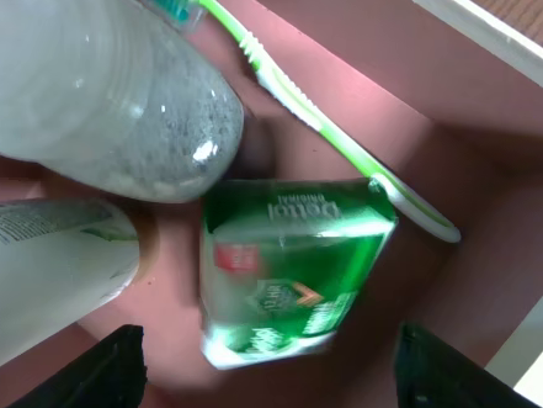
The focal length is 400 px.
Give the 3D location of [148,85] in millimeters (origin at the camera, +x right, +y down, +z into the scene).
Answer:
(-29, -27, 92)

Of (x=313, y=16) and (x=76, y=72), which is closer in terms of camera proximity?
(x=76, y=72)

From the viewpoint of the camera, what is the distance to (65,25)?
0.235 feet

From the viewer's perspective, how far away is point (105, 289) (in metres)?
0.143

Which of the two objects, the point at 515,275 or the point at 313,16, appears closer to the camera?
the point at 515,275

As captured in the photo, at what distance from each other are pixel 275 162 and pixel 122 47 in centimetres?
11.6

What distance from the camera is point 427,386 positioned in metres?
0.078

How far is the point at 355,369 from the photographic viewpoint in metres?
0.192

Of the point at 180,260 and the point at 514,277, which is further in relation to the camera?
the point at 180,260

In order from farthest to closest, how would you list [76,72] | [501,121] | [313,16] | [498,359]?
[313,16], [501,121], [498,359], [76,72]

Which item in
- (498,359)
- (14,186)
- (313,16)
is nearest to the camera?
(498,359)

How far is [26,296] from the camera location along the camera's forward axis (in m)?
0.101

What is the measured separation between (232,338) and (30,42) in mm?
116

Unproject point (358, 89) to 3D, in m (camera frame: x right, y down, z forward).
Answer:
(0.041, -0.054, 0.190)

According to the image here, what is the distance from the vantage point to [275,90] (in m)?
0.183

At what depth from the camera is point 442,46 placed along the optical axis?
0.386ft

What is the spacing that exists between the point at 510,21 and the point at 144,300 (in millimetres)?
219

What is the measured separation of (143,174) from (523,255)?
0.392 ft

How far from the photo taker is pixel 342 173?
0.626 ft

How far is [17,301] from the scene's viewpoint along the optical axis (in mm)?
98

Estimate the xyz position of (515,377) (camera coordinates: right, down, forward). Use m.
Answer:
(0.061, 0.043, 0.100)

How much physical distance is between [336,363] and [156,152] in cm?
14.0

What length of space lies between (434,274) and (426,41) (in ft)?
0.353
